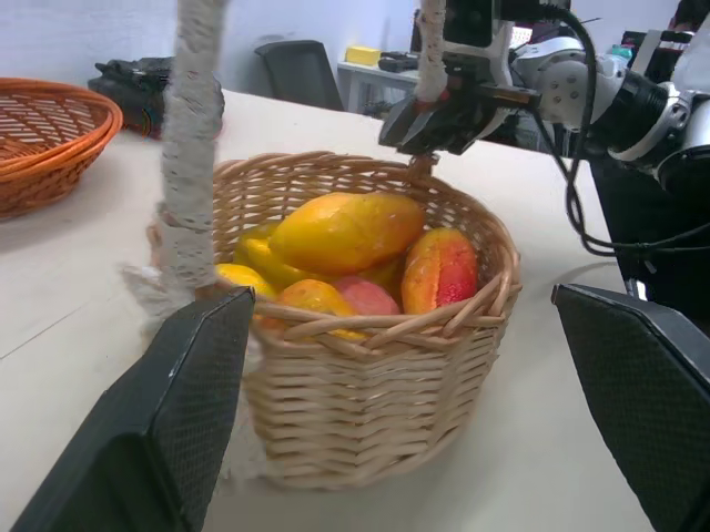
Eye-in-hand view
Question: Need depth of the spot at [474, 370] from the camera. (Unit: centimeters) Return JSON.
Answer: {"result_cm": 19.6}

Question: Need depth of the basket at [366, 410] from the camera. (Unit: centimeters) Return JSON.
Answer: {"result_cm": 16.5}

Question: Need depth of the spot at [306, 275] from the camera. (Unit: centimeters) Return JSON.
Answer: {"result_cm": 24.8}

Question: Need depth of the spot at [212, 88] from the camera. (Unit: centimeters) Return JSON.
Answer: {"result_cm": 11.4}

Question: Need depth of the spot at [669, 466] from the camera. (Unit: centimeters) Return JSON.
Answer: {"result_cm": 6.5}

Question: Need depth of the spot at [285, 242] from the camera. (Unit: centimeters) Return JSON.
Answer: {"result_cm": 24.6}

